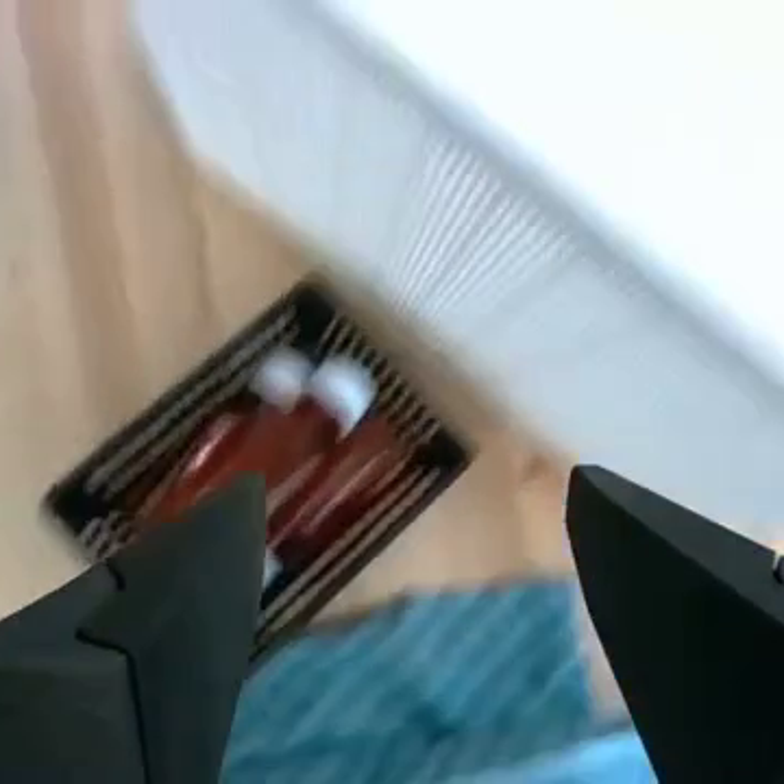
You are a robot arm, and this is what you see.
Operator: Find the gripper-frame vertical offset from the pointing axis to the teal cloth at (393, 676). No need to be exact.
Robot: down by 193 mm
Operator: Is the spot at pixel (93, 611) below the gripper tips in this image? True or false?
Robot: true
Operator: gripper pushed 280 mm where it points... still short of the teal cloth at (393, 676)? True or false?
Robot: false
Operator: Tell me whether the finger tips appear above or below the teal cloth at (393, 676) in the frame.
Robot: above
